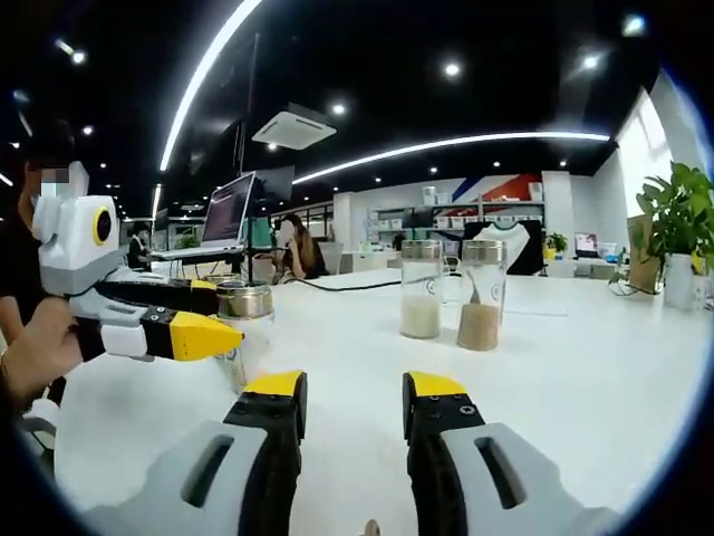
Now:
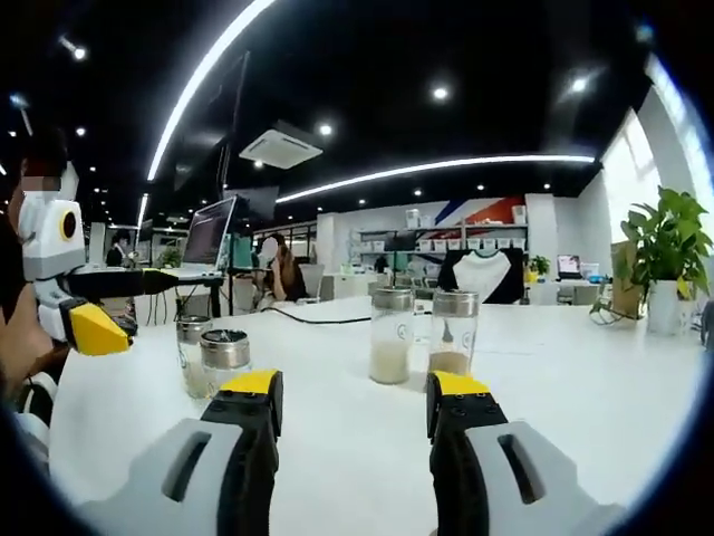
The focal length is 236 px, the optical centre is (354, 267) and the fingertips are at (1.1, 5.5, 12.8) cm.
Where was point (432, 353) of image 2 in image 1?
[463, 305]
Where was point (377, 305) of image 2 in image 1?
[407, 256]
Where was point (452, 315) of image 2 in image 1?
[481, 263]
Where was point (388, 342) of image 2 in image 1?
[419, 297]
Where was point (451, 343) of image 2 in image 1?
[479, 303]
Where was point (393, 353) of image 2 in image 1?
[424, 308]
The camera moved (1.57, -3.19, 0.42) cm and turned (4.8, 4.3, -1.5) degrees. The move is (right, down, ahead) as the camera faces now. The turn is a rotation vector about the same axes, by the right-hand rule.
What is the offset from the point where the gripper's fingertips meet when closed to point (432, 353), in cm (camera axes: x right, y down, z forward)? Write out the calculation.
Match in image 1: (463, 305)
Lens distortion: too large to triangulate
Estimated depth ≈ 24.8 cm
Right of the camera ≈ 8.9 cm
Down from the camera ≈ 9.8 cm
Offset = (right, down, depth) - fingertips = (8.9, 9.8, 24.8) - (1.1, 5.5, 12.8) = (7.8, 4.3, 12.0) cm
Between the fingers? no
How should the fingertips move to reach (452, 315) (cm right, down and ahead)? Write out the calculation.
Match in image 1: (481, 263)
Lens distortion: too large to triangulate
Estimated depth ≈ 22.9 cm
Right of the camera ≈ 10.2 cm
Down from the camera ≈ 5.0 cm
Offset = (right, down, depth) - fingertips = (10.2, 5.0, 22.9) - (1.1, 5.5, 12.8) = (9.1, -0.5, 10.1) cm
Between the fingers? no
